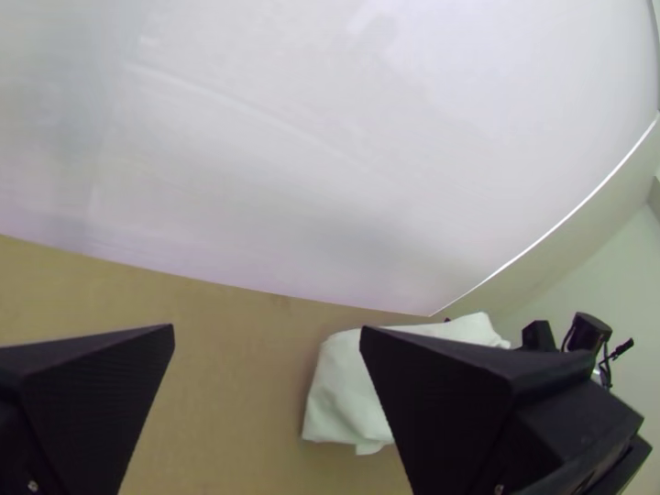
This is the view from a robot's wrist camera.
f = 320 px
Can you tell how far point (124, 233) is from the camera?
Answer: The camera is 49.7 cm from point (124, 233).
distance camera point (300, 435)
Answer: Roughly 42.3 cm from the viewpoint.
Give me the depth of point (103, 22).
Answer: It's roughly 22.7 cm from the lens.
distance camera point (375, 200)
Answer: The depth is 62.6 cm.
Range to point (358, 66)?
Answer: Depth: 39.2 cm.
How far away does point (185, 268) sit from the point where this was shot?
Answer: Around 62.8 cm.
Less than 60 cm between the lens and point (188, 183)?
Answer: yes
